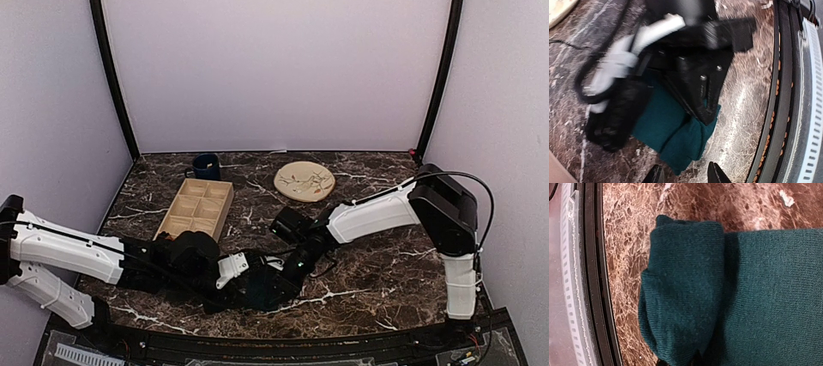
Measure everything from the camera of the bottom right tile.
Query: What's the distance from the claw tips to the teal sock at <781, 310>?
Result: around 1.9 inches
